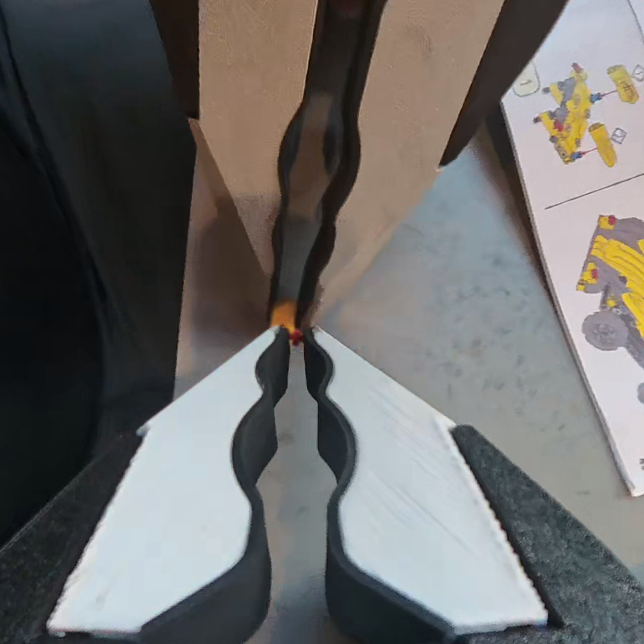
Prompt: For the log: distance between the point at (x=143, y=612) and the point at (x=209, y=463) (inches)? Number only.
Response: 1.1

Prompt: For the log: distance between the point at (x=600, y=548) and the point at (x=619, y=42) (inches)? Number only.
Response: 6.9

Prompt: For the log: distance between the point at (x=160, y=234) and the point at (x=639, y=428) (inches)? Number only.
Response: 9.3

Prompt: What's the depth of the point at (x=622, y=244) in this frame (inches)? Number only.
Response: 7.2

Prompt: Would you say the point at (x=160, y=234) lies more than 5 inches from where the camera is?
Response: yes

Prompt: Estimate how far from the lens the point at (x=143, y=612) is. Report lengths in inches. Number only.
Response: 2.3

Prompt: The point at (x=619, y=42) vs the point at (x=600, y=548): is the first one farther from the camera?
Response: yes

